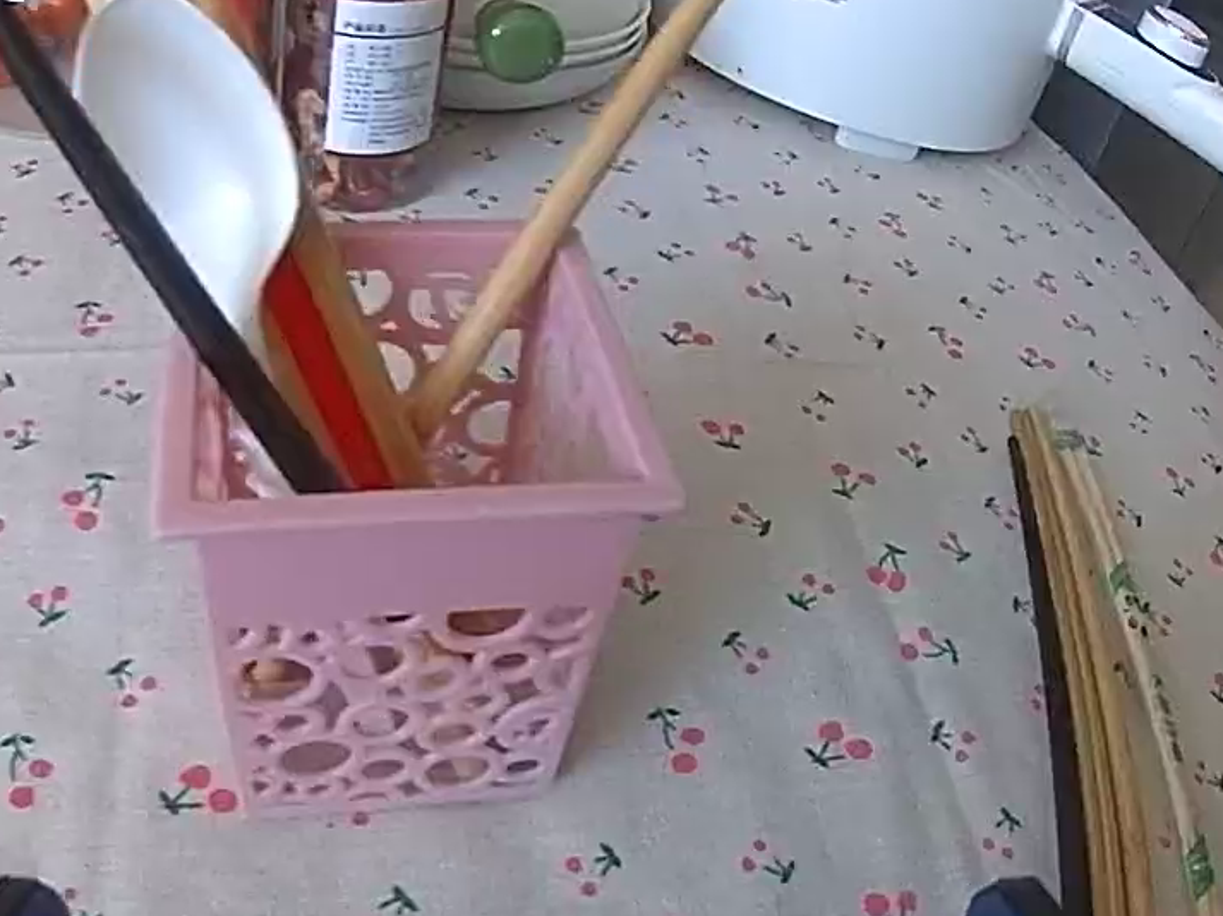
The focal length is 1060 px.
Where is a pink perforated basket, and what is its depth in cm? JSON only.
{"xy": [402, 638], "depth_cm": 17.4}
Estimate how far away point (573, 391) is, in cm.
18.7
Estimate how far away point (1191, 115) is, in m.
0.364
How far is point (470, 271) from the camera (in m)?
0.196
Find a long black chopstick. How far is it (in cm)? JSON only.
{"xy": [40, 81], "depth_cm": 12.8}
